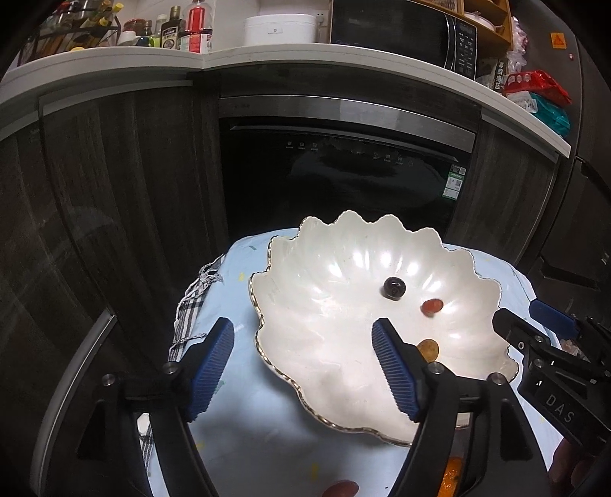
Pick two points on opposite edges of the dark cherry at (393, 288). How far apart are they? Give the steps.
Physical size ≈ 2.8 cm
Edges: (390, 299), (398, 277)
Size in the image = sqrt((398 - 390)^2 + (299 - 277)^2) = 23 px
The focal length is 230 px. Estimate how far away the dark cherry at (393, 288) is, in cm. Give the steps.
Distance from the camera = focal length * physical size / size in the image = 230 * 2.8 / 23 = 28.0 cm
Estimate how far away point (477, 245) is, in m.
0.52
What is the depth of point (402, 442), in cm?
10.0
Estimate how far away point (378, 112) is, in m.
0.39
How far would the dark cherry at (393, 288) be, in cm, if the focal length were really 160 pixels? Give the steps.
Distance from the camera = focal length * physical size / size in the image = 160 * 2.8 / 23 = 19.5 cm
